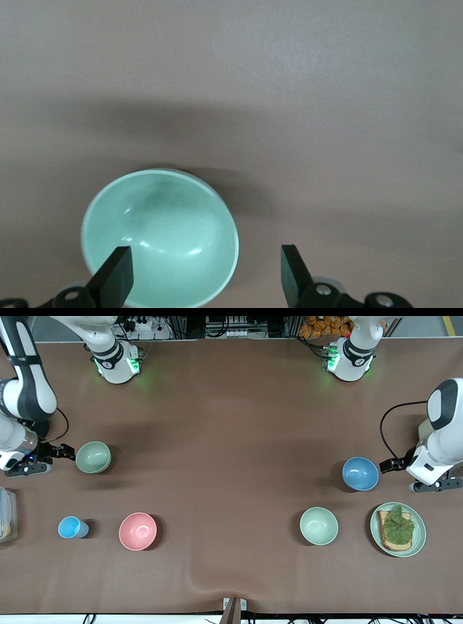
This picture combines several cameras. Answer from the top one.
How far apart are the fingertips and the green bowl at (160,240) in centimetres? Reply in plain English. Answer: Distance from the fingertips to the green bowl at (160,240): 15.3 centimeters.
